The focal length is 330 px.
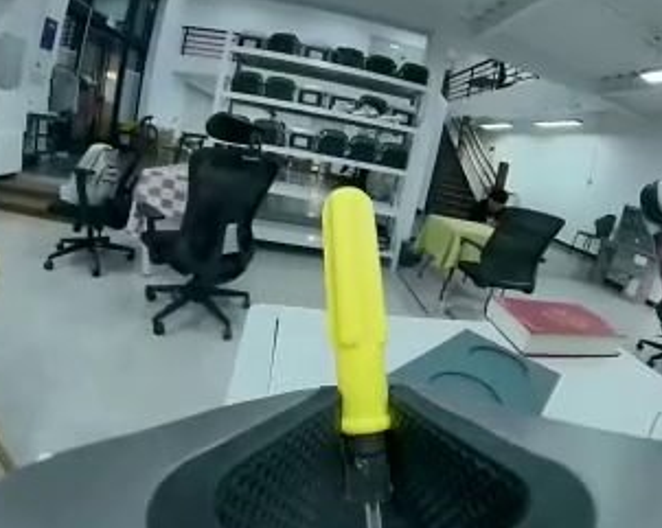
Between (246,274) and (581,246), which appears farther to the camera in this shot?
(581,246)

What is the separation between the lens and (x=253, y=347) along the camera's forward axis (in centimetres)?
48.7

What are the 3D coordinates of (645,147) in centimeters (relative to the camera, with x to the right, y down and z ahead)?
(478.8, -165.7, 356.1)

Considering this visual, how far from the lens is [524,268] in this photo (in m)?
2.09

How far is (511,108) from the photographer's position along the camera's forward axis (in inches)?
187.72

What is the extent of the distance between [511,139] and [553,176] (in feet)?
4.34

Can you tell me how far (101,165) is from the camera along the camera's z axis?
195.9cm

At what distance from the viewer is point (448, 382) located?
1.153 feet

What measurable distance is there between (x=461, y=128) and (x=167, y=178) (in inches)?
202.69

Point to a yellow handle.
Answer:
(351, 314)

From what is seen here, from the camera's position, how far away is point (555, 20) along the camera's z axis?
2.32 metres

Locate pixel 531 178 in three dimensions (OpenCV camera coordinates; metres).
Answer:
(4.002, -1.650, 5.743)

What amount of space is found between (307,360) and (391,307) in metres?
2.29

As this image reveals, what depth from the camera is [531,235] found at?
6.461ft

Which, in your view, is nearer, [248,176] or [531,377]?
[531,377]

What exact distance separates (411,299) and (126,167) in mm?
2532

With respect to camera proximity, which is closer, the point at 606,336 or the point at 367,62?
the point at 606,336

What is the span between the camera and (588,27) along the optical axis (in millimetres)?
2188
